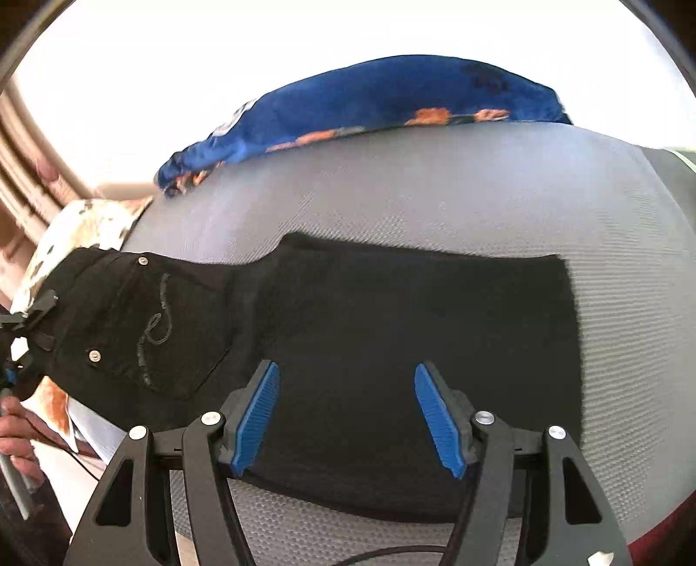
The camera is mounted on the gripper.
Are the camera and the surface at (506, 439) less than 95 millimetres apart? (yes/no)
Yes

Tell me the distance between the camera and the surface at (301, 421). A rough figure will do.
190 millimetres

How far back from the lens is the surface at (319, 244)? A rough figure will do.
269 millimetres

I'd like the distance from the camera to the surface at (464, 345). A rough figure will do.
186 millimetres

Can you tell how far the surface at (384, 250) is from the camera? A rough figure will do.
247 millimetres

how about the surface at (309, 223), is it farther than 600 millimetres from the camera
(yes/no)
No

